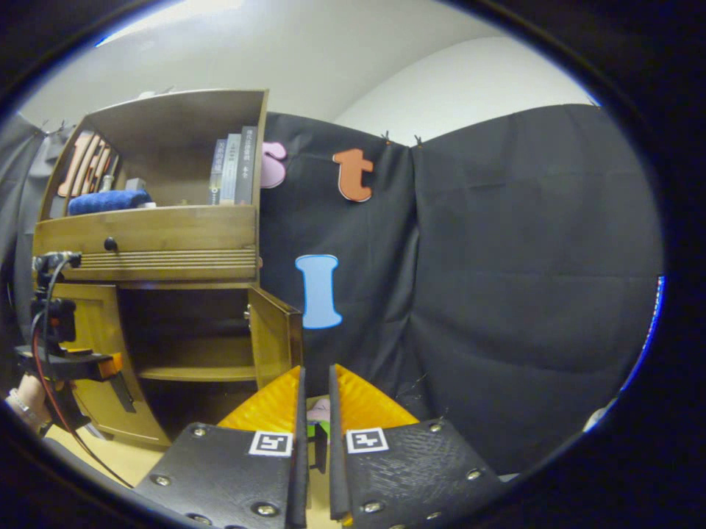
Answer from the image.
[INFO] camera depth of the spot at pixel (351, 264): 90.8 cm
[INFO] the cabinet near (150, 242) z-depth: 28.2 cm
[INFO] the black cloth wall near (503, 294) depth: 67.6 cm
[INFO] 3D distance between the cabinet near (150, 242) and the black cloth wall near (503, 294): 94.2 cm
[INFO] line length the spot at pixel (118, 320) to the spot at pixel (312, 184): 81.7 cm
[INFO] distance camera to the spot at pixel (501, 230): 70.4 cm
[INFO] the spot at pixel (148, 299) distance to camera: 49.9 cm
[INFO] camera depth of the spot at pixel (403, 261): 102.7 cm
